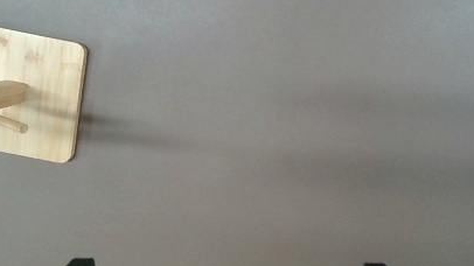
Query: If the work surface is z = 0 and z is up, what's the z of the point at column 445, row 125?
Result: ~0 mm
